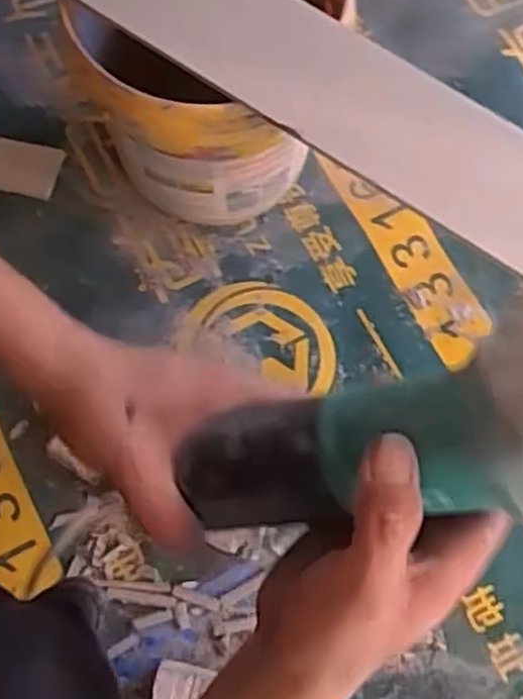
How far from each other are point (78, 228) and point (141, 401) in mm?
502

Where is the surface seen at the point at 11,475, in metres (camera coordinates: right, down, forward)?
(-0.241, 0.121, 0.736)

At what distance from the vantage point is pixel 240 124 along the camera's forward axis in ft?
1.98

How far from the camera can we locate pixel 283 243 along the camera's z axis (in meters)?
0.81

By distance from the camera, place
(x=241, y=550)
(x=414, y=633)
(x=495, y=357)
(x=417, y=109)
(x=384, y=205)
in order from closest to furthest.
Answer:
(x=495, y=357) → (x=414, y=633) → (x=417, y=109) → (x=241, y=550) → (x=384, y=205)

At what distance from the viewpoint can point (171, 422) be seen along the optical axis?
1.194 feet

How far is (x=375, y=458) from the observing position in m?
0.30

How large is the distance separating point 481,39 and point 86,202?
488 millimetres

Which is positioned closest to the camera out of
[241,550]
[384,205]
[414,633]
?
[414,633]

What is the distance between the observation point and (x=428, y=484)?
312 millimetres

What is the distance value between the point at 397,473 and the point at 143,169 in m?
0.50

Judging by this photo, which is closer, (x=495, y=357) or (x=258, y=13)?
(x=495, y=357)

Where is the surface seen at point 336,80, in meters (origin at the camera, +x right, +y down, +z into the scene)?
(0.056, -0.201, 0.569)

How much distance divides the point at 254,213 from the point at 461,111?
0.29m

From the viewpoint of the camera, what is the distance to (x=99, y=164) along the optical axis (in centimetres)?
82.8

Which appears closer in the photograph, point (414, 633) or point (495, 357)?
point (495, 357)

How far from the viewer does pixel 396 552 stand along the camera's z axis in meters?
0.30

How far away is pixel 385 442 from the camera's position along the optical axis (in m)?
0.30

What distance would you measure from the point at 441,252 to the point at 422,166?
0.923ft

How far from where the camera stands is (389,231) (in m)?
0.82

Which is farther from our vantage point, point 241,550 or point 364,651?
point 241,550

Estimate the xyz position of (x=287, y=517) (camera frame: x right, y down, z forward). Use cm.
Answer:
(1.2, 8.0, 36.5)

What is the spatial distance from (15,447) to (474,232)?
0.47 metres
